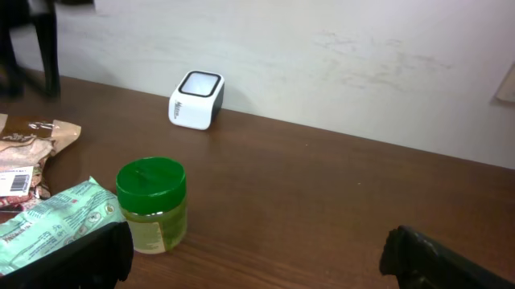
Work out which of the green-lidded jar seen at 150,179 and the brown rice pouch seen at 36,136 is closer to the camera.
It's the green-lidded jar.
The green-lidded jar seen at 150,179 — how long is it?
around 100mm
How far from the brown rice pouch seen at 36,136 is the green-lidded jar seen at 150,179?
Best guess: 298mm.
